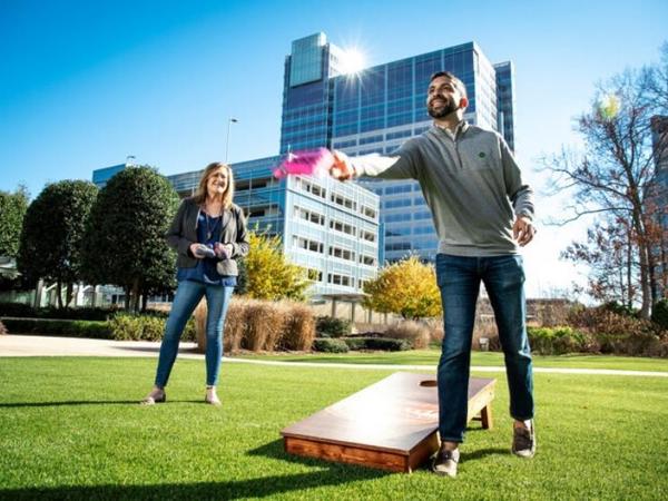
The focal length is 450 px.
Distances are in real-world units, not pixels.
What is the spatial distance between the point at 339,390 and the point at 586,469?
324cm

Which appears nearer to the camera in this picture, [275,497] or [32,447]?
[275,497]

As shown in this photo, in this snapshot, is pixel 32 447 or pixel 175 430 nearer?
pixel 32 447

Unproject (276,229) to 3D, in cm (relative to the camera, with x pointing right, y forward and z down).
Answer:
(-633, 4994, -227)

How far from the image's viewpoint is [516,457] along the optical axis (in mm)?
2551

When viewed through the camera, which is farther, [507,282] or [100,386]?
[100,386]

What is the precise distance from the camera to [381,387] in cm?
340

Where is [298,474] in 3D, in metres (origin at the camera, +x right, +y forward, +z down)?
(-0.16, 2.11, 1.05)

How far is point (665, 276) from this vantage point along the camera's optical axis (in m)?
19.0

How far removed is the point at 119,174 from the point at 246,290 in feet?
27.8

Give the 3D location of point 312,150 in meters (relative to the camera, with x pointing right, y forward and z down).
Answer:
(-0.09, 1.95, -0.43)

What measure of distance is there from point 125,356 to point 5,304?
23.2 meters

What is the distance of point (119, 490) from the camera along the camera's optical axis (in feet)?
5.92

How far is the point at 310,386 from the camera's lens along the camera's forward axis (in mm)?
5531

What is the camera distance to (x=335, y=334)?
796 inches

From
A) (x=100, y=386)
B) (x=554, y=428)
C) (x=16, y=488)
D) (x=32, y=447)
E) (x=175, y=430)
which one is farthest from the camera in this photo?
(x=100, y=386)

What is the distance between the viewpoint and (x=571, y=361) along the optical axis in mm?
13469

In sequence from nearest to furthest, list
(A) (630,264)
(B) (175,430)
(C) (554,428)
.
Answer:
1. (B) (175,430)
2. (C) (554,428)
3. (A) (630,264)

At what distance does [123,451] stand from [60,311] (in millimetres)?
26287

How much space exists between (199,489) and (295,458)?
24.8 inches

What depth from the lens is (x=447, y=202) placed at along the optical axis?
2.68 meters

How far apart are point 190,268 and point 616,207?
73.8ft

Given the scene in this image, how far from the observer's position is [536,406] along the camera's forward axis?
14.2 feet
